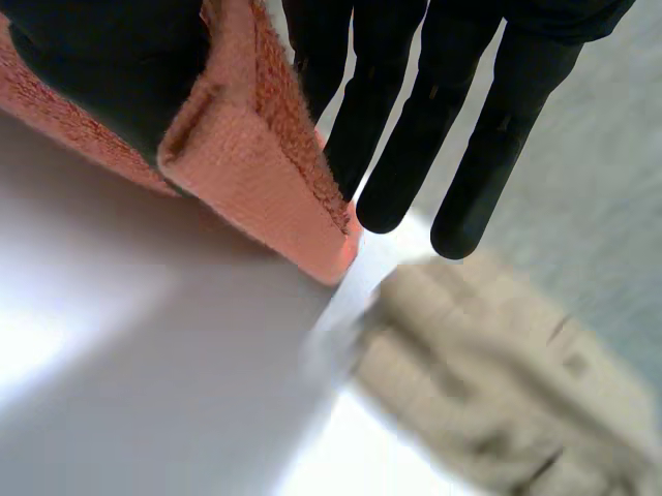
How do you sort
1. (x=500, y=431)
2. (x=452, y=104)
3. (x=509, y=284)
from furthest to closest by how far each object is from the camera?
(x=509, y=284) → (x=500, y=431) → (x=452, y=104)

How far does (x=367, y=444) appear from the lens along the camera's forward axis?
0.198 meters

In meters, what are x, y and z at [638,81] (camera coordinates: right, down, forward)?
(0.368, -0.193, 0.477)

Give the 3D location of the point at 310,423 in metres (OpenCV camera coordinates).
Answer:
(-0.008, 0.083, 0.188)

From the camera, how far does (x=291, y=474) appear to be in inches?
6.39

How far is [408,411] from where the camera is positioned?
21.1 centimetres

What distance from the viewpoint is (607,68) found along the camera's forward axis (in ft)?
1.582

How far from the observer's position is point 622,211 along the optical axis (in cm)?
52.0

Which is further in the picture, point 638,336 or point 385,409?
point 638,336

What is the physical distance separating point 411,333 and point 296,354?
0.227 ft

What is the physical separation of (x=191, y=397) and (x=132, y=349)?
0.030 metres

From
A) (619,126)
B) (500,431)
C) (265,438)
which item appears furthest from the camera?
(619,126)

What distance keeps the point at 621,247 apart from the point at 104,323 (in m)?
0.603

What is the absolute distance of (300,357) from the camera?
0.709ft

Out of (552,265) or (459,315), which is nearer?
(459,315)

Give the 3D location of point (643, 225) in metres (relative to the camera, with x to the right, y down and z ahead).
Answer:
(0.405, -0.024, 0.516)

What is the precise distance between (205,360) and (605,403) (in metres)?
0.223

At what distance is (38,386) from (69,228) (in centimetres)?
8.2

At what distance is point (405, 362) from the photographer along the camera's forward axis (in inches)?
8.86

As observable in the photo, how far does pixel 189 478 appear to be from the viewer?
137mm

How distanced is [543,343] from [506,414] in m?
0.094

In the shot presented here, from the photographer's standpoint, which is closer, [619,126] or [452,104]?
[452,104]

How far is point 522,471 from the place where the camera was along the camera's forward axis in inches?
8.08
